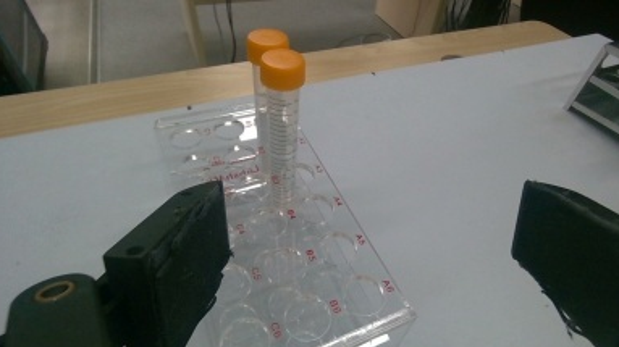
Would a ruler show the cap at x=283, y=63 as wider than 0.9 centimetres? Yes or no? Yes.
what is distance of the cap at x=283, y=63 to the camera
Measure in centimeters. 15.8
